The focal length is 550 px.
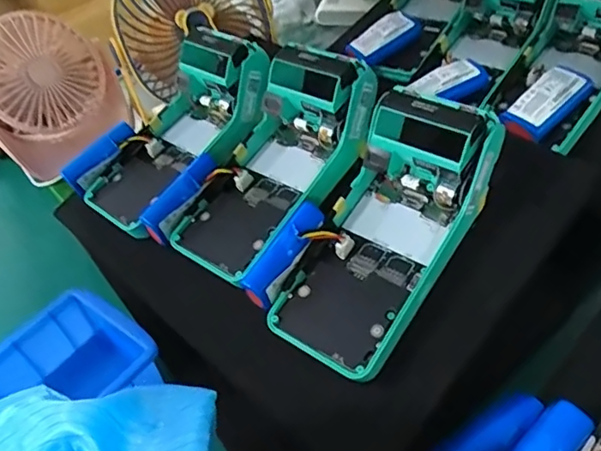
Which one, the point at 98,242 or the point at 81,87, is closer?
the point at 98,242

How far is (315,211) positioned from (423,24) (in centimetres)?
29.1

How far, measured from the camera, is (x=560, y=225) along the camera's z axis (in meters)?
0.334

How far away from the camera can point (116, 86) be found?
0.564 meters

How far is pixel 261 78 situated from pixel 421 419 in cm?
27.1

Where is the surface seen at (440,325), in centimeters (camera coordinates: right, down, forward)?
(8.4, 6.0, 32.6)

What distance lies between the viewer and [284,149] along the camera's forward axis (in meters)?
0.420

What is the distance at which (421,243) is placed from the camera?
1.121ft

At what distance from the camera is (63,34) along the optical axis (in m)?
0.539

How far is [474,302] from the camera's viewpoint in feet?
1.065

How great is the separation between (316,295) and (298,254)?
2.8 cm

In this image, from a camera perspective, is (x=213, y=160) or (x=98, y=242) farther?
(x=98, y=242)

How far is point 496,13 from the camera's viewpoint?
0.496 metres

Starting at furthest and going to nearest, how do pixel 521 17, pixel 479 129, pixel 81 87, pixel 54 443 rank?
1. pixel 81 87
2. pixel 521 17
3. pixel 479 129
4. pixel 54 443

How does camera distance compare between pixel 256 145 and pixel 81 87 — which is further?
pixel 81 87

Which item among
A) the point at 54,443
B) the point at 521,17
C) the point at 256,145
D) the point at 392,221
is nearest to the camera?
the point at 54,443

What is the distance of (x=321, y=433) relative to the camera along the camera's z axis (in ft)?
1.090

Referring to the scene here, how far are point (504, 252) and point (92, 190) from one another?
0.314 metres

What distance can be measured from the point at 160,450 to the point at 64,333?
0.244 m

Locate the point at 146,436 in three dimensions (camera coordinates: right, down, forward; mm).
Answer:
(-57, 78, 203)

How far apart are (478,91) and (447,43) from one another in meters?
0.086

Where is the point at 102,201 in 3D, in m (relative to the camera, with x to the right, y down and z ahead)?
(-0.157, -0.019, 0.439)

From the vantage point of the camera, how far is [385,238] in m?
0.348
